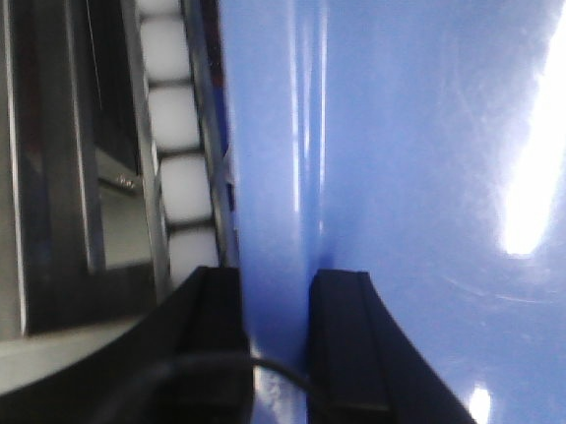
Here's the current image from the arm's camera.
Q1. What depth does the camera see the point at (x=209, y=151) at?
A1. Maybe 227 millimetres.

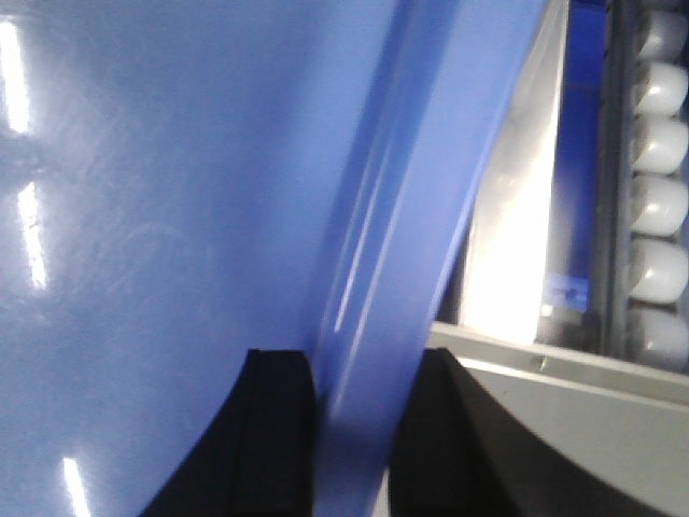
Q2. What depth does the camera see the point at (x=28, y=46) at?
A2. Maybe 146 millimetres.

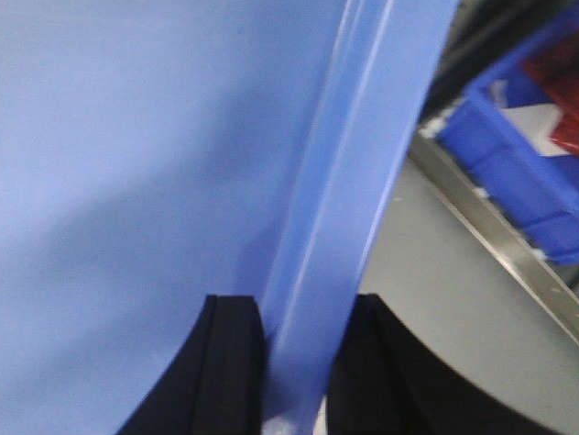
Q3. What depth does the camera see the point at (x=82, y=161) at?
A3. Maybe 166 millimetres.

